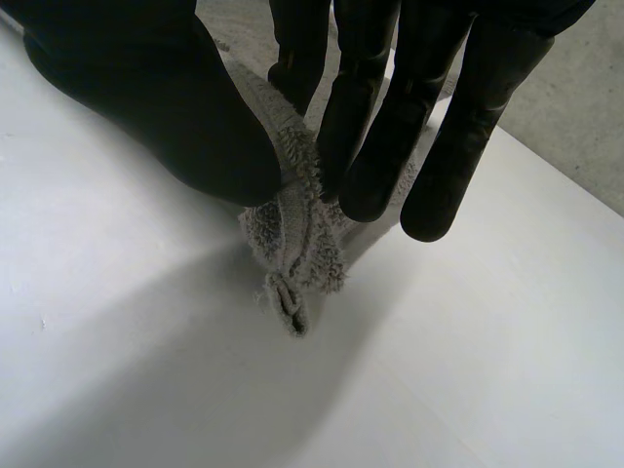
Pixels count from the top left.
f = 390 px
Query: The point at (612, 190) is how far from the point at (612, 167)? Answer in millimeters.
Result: 35 mm
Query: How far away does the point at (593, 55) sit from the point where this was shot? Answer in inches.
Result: 20.2 in
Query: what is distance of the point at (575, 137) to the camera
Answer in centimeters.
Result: 55.5 cm
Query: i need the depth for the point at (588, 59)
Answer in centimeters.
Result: 51.7 cm
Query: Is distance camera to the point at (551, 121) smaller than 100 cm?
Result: yep
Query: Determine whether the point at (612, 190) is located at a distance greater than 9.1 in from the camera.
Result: yep
